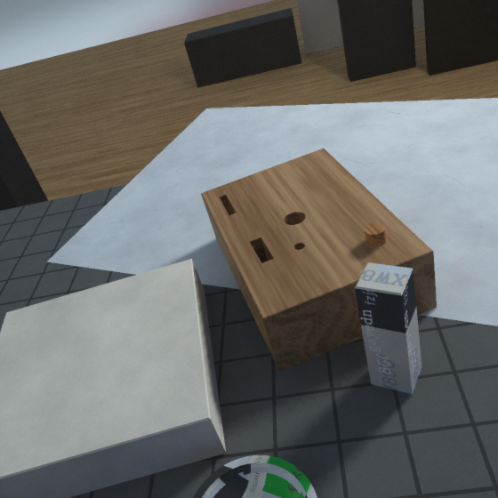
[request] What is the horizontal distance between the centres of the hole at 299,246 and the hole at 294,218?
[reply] 0.03 m.
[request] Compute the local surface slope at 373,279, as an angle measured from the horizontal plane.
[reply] 0°.
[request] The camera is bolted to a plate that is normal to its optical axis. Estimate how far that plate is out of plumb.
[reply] 35°.
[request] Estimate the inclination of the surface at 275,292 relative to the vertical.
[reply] 90°.
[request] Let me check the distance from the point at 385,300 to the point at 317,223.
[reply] 0.11 m.
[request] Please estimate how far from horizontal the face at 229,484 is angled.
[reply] 44°.
